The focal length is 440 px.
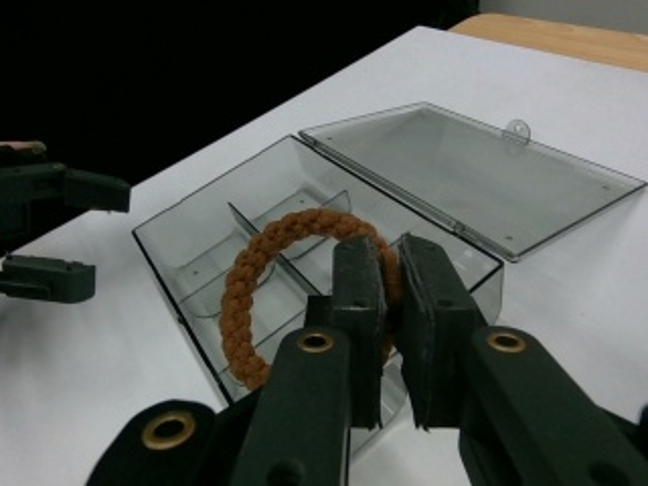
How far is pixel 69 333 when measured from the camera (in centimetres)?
29.3

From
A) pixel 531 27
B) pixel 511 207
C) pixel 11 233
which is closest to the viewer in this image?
pixel 511 207

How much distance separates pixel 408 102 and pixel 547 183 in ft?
0.525

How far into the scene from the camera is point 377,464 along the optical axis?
0.182 m

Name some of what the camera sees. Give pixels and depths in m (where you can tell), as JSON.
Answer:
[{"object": "braided ring", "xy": [258, 290]}, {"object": "box", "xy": [223, 252], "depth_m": 0.305}]

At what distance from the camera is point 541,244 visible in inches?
7.57

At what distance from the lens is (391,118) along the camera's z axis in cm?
35.6

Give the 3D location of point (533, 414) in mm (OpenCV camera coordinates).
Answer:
(25, 21, 51)

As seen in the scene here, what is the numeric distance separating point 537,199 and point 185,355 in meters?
0.219

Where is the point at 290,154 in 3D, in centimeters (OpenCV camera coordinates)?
(-2.3, -6.2, 31.0)

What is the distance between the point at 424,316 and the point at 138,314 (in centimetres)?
25.6

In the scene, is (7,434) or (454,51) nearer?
(7,434)

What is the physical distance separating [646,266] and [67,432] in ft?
1.017

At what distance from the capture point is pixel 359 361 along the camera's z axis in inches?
2.93

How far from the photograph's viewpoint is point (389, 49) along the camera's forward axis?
1.517 feet

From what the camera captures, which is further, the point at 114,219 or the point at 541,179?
the point at 114,219

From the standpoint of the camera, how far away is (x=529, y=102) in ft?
1.074

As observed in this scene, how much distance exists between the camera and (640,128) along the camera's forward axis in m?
0.274
